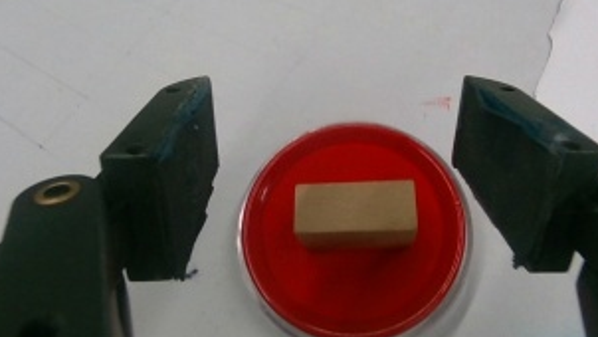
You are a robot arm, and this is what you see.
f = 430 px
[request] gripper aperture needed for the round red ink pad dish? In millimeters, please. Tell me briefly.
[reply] In reality, the round red ink pad dish is 77 mm wide.
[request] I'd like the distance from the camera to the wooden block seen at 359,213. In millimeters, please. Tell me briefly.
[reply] The depth of the wooden block seen at 359,213 is 124 mm.
